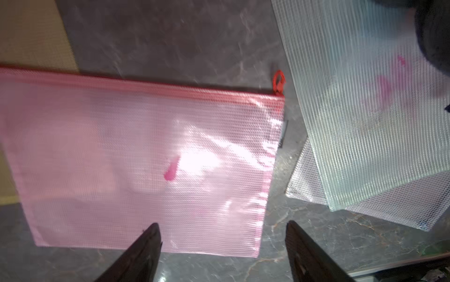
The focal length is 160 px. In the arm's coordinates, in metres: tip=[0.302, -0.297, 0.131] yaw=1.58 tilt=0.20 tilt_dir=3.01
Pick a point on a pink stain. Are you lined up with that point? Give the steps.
Pink stain: pixel (171, 173)
Going straight down, the gripper lands at: (221, 156)
Gap right in the image ≈ -0.066 m
Gap up in the image ≈ -0.022 m
Image right, in the arm's axes = (cos(yaw), sin(yaw)) = (cos(1.58), sin(1.58)) = (-0.009, 1.000)
Image up, in the arm's axes = (-sin(yaw), cos(yaw)) = (-1.000, -0.009)
Move = gap right × image right + gap up × image up = -0.066 × (-0.009, 1.000) + (-0.022) × (-1.000, -0.009) = (0.023, -0.066) m
New position = tip + move = (0.302, -0.297) + (0.023, -0.066) = (0.325, -0.363) m
Distance to move = √(0.023² + (-0.066)²) = 0.070 m
Lined up (within 0.02 m)? 0.070 ≥ 0.02, so no
